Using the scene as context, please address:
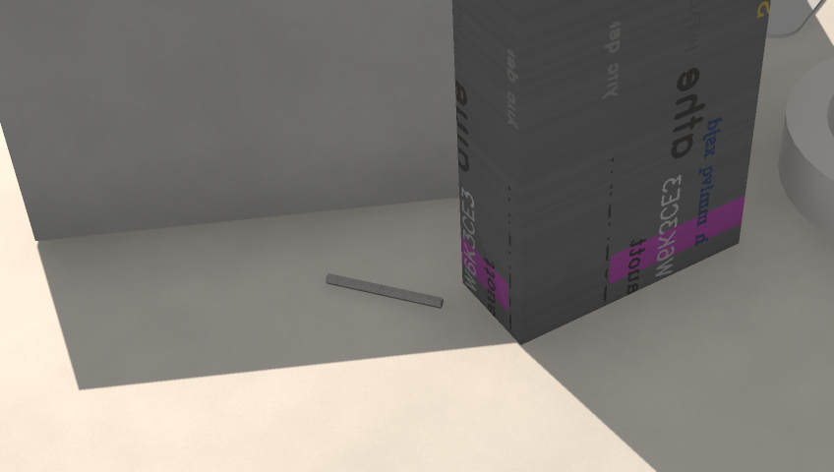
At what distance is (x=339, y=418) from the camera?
17.94 inches

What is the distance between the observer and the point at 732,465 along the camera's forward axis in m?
0.434

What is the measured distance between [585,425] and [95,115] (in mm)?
197

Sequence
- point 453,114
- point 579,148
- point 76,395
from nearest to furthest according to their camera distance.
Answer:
point 579,148 < point 76,395 < point 453,114

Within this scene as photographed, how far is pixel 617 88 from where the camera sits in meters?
0.429

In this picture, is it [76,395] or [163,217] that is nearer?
[76,395]

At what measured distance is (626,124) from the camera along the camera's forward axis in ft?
1.444

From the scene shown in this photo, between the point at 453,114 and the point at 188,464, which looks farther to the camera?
the point at 453,114

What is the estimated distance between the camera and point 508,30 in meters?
0.400

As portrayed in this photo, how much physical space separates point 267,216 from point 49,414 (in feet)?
0.370

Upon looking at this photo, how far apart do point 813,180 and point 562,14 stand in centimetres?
15.2

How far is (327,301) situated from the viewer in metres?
0.497

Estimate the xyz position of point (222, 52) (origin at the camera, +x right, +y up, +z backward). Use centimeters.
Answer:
(-6.5, 6.2, -48.2)

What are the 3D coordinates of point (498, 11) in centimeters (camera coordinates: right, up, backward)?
(2.3, 6.3, -40.2)

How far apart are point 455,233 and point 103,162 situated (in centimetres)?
12.8

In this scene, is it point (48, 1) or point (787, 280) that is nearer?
point (48, 1)

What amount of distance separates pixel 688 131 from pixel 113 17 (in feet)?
0.626

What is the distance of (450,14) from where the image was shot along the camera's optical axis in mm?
481

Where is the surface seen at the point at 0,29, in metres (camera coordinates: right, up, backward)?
(-0.136, 0.067, -0.467)

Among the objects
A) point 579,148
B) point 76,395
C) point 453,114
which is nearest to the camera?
point 579,148

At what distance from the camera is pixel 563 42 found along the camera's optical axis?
0.406 m

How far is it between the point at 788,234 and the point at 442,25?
0.479 feet

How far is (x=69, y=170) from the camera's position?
19.95 inches
